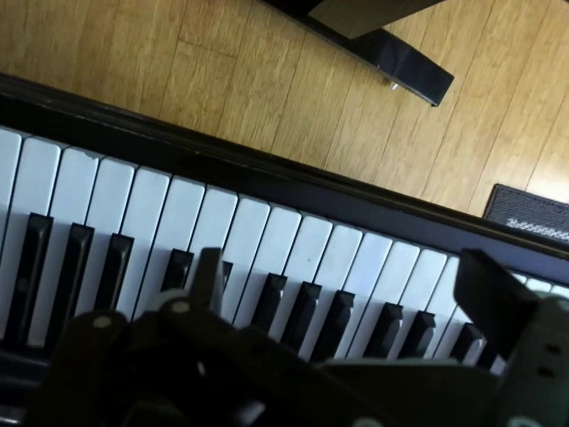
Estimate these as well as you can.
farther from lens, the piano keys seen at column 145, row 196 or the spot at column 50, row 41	The spot at column 50, row 41.
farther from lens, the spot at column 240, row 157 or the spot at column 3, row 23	The spot at column 3, row 23.
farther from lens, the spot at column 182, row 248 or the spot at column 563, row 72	The spot at column 563, row 72.
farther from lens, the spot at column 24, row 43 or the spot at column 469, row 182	The spot at column 469, row 182.
